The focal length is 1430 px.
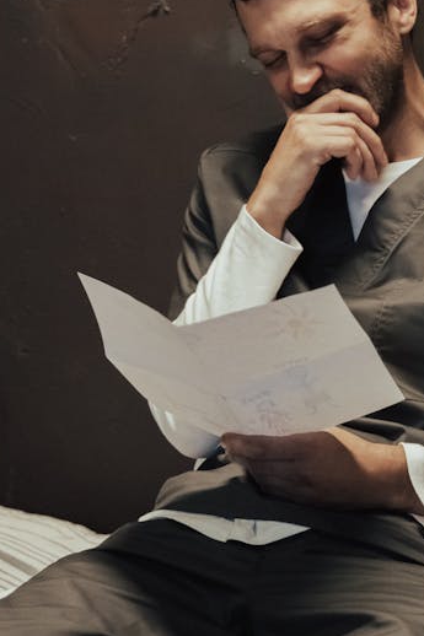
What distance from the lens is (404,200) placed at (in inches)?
66.1

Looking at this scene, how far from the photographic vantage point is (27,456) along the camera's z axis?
93.4 inches

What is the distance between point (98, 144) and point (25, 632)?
0.92 meters

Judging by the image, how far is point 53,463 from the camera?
2351 mm

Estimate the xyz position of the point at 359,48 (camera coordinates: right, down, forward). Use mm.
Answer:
(176, -321, 1685)

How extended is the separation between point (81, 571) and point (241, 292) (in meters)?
0.36

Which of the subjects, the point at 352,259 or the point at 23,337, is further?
the point at 23,337

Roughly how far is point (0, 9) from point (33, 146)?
225 millimetres

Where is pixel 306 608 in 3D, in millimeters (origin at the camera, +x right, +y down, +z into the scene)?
(98, 298, 1513)

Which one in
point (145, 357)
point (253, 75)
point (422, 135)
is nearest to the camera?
point (145, 357)

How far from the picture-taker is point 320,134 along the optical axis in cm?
165

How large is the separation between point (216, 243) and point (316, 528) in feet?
1.33

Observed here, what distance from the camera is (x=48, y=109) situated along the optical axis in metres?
2.23

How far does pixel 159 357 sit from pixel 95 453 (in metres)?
0.90

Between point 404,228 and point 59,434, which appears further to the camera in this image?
point 59,434

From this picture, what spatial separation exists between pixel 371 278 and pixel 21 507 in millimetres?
946

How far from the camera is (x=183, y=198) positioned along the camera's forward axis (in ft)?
7.12

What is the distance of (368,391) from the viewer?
4.50ft

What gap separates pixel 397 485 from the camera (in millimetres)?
1567

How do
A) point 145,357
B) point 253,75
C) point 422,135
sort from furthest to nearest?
point 253,75 > point 422,135 > point 145,357

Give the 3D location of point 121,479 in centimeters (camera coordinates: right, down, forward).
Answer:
(-14, 25, 230)

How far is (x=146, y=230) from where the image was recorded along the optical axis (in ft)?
7.23
